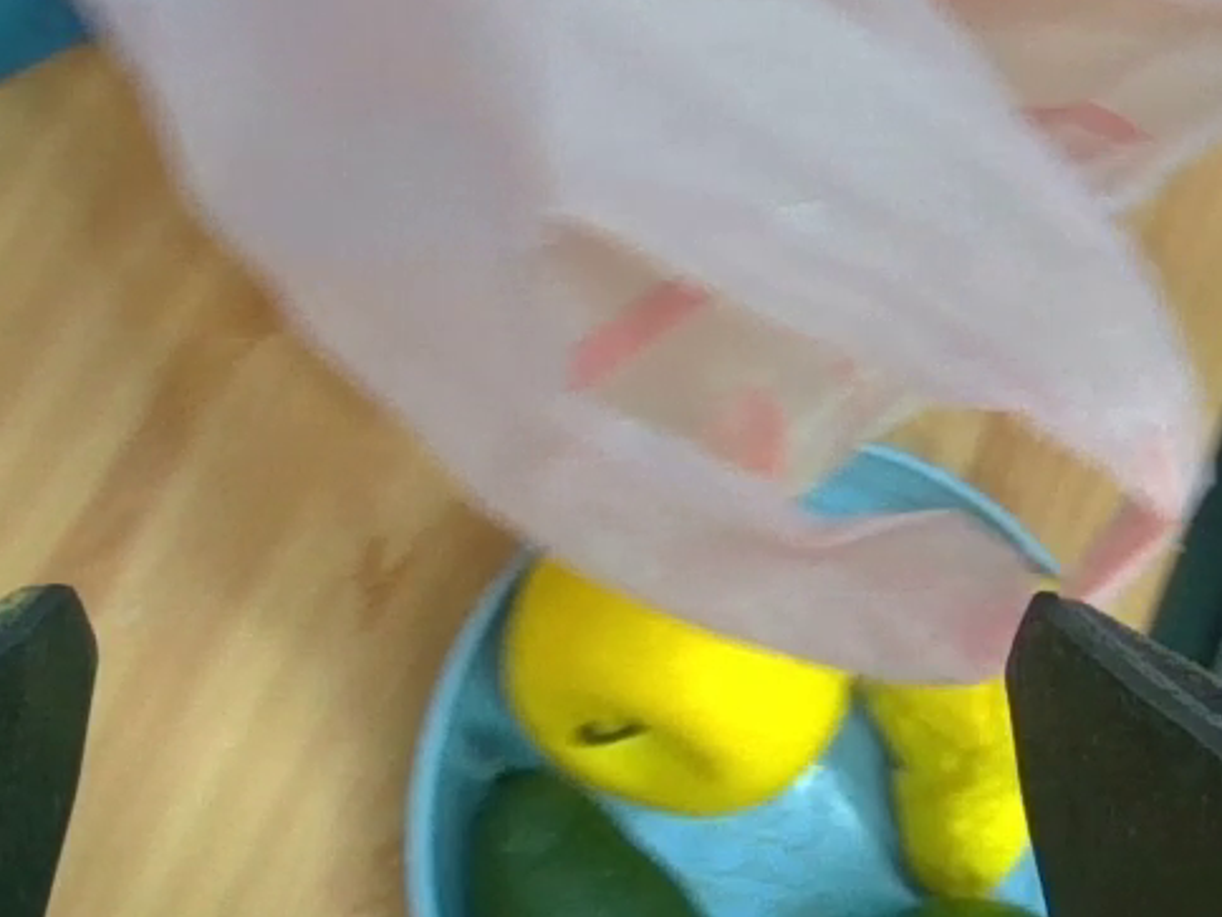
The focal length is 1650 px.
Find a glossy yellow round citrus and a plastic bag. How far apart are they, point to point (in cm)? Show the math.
Glossy yellow round citrus: at (665, 708), depth ≈ 35.6 cm
Plastic bag: at (607, 152), depth ≈ 25.1 cm
Offset in the image plane ≈ 10.3 cm
Depth offset = 35.6 − 25.1 = 10.5 cm
Total distance = √(offset in the image plane² + depth offset²) = √(10.3² + 10.5²) = 14.7 cm
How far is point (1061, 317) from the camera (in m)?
0.224
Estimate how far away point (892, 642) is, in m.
0.254
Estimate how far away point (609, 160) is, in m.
0.251
